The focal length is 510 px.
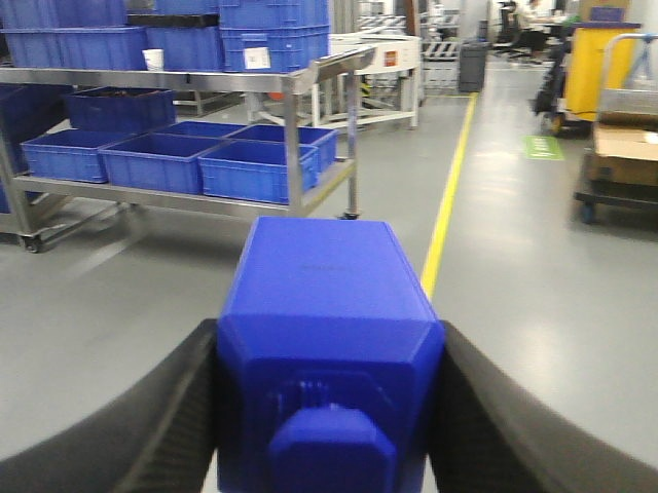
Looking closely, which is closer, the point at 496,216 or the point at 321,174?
the point at 321,174

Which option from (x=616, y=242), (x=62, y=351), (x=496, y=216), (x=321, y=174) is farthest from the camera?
(x=496, y=216)

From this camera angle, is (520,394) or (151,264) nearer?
(520,394)

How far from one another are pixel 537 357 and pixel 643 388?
310 mm

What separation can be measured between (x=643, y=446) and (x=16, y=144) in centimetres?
272.9

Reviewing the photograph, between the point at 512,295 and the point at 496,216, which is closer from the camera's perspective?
the point at 512,295

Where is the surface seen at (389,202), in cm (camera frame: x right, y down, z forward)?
(35.1, -17.1, 304.8)

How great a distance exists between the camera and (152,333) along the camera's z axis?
6.205 feet

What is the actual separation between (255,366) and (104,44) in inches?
88.48

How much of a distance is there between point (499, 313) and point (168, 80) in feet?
5.047

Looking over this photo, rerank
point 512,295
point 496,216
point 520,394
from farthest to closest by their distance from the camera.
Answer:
point 496,216 → point 512,295 → point 520,394

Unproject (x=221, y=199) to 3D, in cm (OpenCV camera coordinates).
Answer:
(-43.5, -12.7, 203.8)

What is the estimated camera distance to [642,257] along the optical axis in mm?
2387

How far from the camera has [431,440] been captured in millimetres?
110

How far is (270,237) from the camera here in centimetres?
16.8

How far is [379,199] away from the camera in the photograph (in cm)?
310.1

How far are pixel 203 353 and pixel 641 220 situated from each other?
3157mm

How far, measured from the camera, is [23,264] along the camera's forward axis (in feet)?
7.853

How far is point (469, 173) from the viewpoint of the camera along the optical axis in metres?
3.528

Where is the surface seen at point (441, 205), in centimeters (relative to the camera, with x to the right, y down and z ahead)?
(65.0, -15.0, 298.9)

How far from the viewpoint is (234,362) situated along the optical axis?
0.327ft

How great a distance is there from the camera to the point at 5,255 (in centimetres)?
248.2

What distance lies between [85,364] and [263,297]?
187.4 cm
